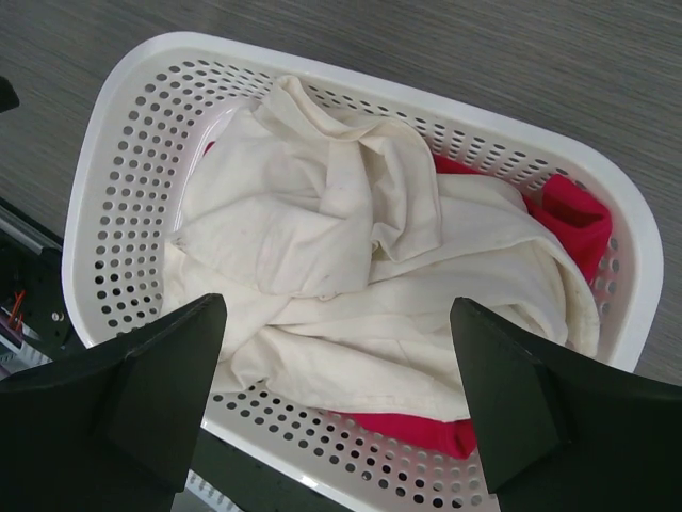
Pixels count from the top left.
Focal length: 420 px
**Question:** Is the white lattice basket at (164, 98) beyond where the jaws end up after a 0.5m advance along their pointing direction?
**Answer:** nope

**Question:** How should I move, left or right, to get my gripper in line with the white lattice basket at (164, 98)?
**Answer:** left

